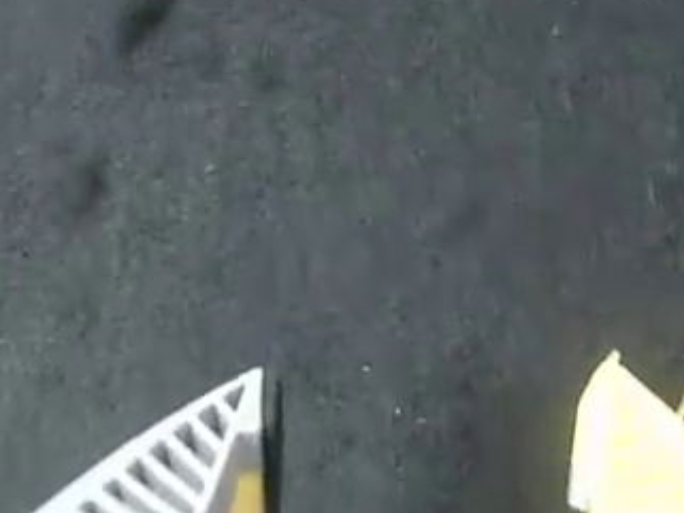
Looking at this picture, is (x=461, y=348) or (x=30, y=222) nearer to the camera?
(x=461, y=348)

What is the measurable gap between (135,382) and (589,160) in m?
0.092

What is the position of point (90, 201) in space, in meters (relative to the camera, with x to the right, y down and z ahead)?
(-0.050, -0.011, 0.190)

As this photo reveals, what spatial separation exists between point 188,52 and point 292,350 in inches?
2.68

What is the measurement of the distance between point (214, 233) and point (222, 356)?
0.024 metres

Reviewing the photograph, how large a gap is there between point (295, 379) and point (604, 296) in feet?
0.183

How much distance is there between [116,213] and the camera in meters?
0.188

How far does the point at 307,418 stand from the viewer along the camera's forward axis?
169 millimetres

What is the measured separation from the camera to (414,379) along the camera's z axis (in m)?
0.169

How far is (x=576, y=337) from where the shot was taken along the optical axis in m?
0.168

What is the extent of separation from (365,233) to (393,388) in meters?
0.030

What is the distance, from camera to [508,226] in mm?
176

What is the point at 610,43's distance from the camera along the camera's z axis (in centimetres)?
18.7

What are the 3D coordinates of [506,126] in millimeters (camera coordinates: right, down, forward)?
(31, -25, 183)

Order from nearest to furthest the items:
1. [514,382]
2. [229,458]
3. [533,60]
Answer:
[229,458]
[514,382]
[533,60]

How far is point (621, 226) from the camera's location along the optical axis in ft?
0.570

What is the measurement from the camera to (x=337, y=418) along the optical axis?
16.8 cm

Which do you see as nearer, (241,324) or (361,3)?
(241,324)

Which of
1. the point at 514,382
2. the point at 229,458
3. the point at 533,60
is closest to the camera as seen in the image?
the point at 229,458

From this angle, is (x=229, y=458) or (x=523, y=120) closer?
(x=229, y=458)

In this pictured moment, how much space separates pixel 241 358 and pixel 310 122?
1.92 inches

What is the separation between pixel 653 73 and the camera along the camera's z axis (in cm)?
18.3

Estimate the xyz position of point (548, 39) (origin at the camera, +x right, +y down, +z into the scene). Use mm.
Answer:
(40, -42, 189)
